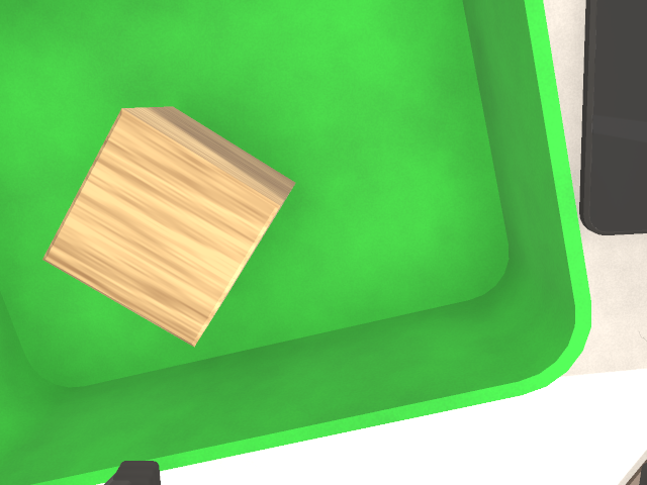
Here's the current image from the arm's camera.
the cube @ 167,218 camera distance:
20 cm
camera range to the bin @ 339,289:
27 cm
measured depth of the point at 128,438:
22 cm
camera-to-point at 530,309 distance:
22 cm
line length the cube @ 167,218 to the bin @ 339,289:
9 cm
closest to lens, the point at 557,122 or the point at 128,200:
The point at 557,122
